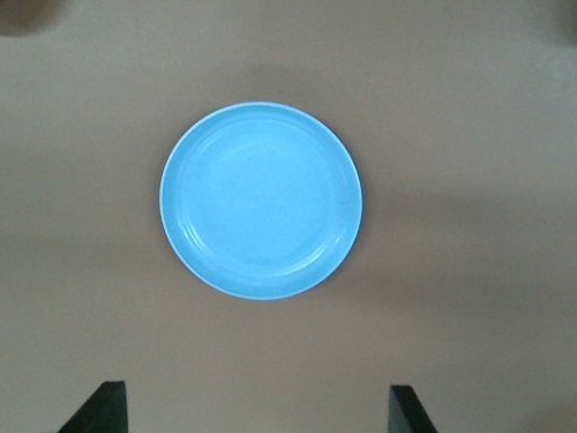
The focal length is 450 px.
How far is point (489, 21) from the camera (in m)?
0.406
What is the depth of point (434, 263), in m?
0.474
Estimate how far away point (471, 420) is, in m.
0.530
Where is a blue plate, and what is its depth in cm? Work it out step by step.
Location: (261, 201)
Opposite edges: (160, 200), (361, 200)
Span in the image = 361 - 160 = 201 px
Physical span ~ 20.0 cm
Distance from the camera = focal length * physical span / span in the image = 450 * 20.0 / 201 = 44.8 cm
